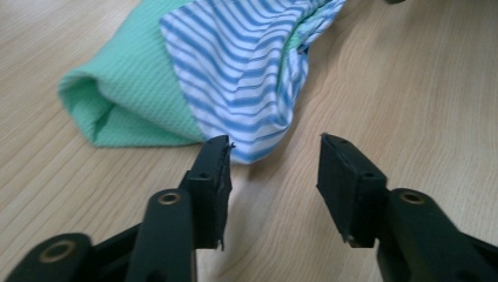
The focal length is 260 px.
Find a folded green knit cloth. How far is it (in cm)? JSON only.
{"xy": [127, 88], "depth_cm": 12.8}
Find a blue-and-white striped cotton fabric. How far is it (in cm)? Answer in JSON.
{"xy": [235, 65], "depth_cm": 16.0}
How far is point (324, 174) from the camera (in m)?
0.095
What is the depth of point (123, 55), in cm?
13.1
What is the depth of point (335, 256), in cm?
12.0
